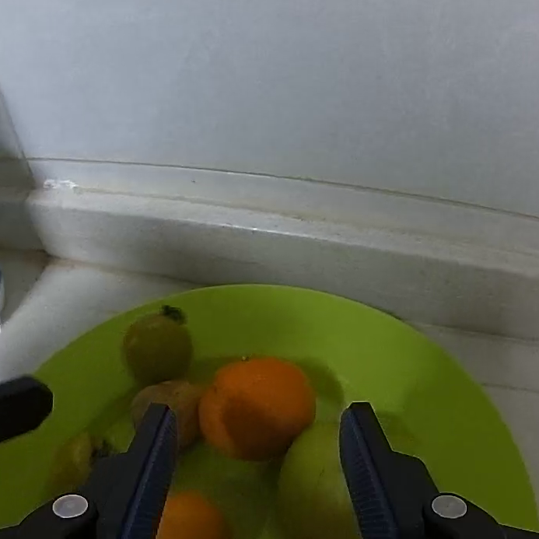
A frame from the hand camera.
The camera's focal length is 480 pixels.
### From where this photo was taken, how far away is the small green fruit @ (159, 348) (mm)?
188 mm

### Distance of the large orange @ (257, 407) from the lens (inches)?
6.2 in

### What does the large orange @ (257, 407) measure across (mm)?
41 mm

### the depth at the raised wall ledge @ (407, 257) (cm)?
19.9 cm

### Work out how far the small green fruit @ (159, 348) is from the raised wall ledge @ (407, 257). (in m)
0.111 m

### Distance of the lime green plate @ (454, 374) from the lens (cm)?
18.0 cm

